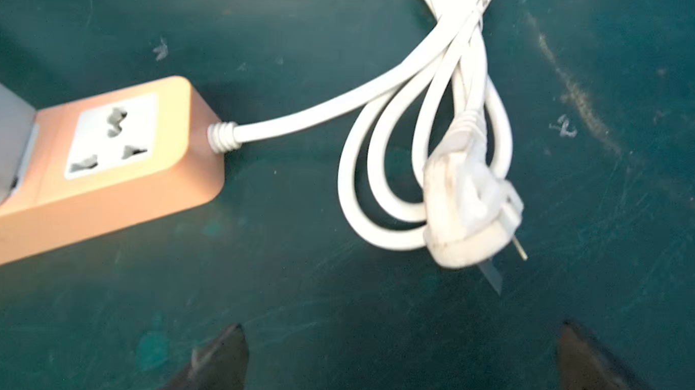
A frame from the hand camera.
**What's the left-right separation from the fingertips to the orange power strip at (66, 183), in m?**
Maybe 0.130 m to the left.

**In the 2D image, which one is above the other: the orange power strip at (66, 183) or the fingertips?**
The orange power strip at (66, 183) appears above the fingertips in the 2D image.

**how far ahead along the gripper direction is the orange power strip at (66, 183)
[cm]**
Close to 5.2 cm.

